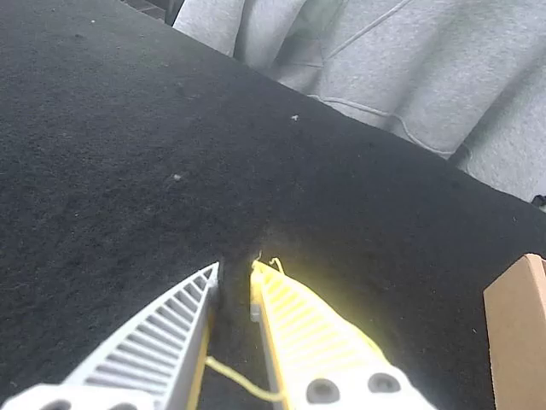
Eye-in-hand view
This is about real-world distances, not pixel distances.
How far would I have to move to get from pixel 328,285 to pixel 123,47 in a straight line? Use a full sentence.
Pixel 328,285 and pixel 123,47 are 298mm apart.
is pixel 403,92 nearer to camera compared to pixel 123,47
nope
Which object lies further away from the lens, pixel 258,36 or pixel 391,206? Use a full sentence.
When pixel 258,36 and pixel 391,206 are compared by camera distance, the farther is pixel 258,36.
Checking: how far is pixel 328,285 from my camera right now? Use a full sentence.
Pixel 328,285 sits 256mm from the camera.
